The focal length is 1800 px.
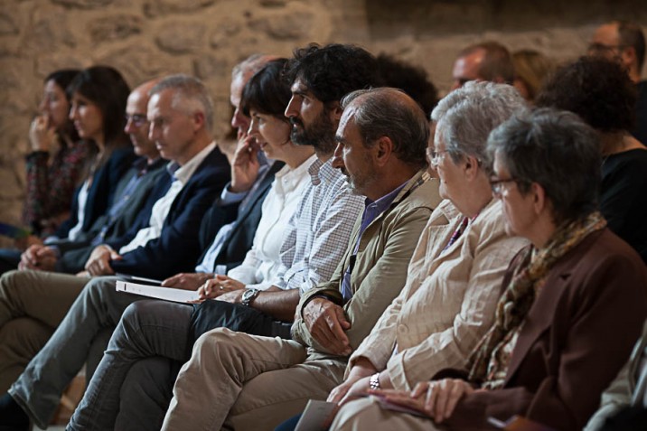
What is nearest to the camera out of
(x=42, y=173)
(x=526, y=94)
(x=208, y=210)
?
(x=208, y=210)

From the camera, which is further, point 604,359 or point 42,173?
point 42,173

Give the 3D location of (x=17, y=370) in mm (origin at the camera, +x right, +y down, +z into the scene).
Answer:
(-1198, 609, 7045)

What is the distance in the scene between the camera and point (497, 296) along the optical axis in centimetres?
400

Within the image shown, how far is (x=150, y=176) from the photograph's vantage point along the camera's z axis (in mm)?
8889

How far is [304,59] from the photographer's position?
5924 millimetres

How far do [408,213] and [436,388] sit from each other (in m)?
1.23

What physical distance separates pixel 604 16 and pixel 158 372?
17.5ft

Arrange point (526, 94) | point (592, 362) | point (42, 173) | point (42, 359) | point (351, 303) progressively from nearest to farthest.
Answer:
point (592, 362), point (351, 303), point (42, 359), point (526, 94), point (42, 173)

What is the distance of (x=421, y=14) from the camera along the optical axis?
10580mm

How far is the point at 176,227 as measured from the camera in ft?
25.0

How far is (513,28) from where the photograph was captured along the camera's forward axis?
10.3 metres

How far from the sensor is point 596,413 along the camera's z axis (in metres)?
3.36

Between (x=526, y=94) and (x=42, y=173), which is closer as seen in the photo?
(x=526, y=94)

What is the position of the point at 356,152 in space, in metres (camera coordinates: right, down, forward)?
(0.09, -0.18, 5.15)

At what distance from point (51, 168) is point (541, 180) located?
7.35 m

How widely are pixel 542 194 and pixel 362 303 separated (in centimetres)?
130

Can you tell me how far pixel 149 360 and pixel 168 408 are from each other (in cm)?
35

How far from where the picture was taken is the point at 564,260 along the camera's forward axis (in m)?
3.65

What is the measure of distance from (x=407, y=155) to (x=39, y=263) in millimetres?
3760

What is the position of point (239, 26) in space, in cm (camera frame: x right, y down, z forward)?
(-51, -115, 1097)

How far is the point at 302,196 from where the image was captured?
6.05 m

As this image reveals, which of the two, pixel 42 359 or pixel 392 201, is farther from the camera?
pixel 42 359
